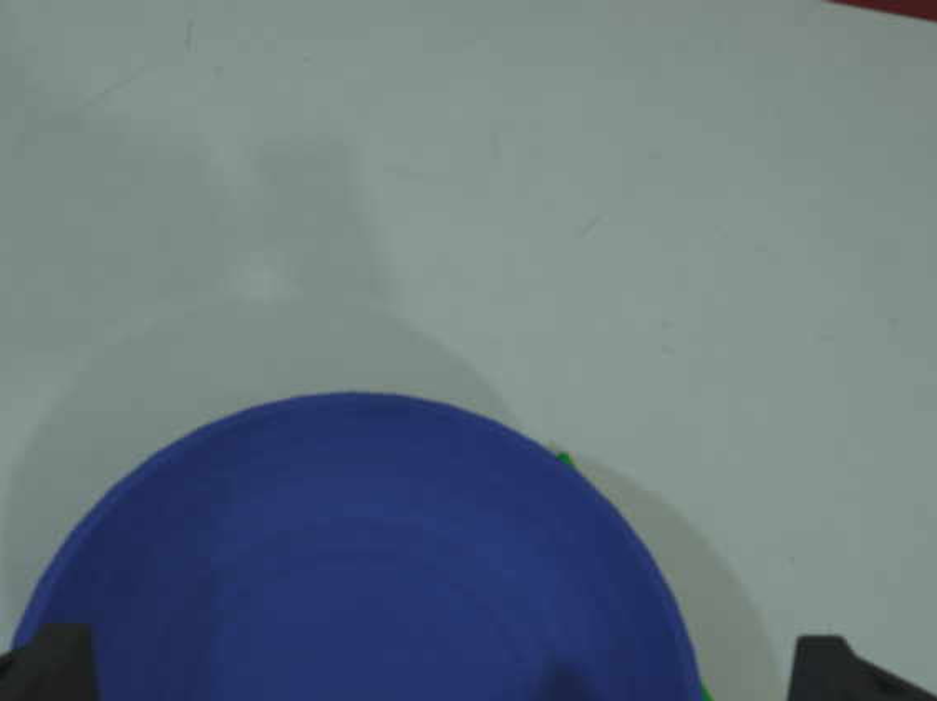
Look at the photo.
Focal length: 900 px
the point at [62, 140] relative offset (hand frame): left by 115mm, up by 49mm, forward by 191mm
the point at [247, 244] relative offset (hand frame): left by 57mm, up by 22mm, forward by 167mm
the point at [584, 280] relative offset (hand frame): right by 40mm, up by 10mm, forward by 175mm
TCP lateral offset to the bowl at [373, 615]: left by 16mm
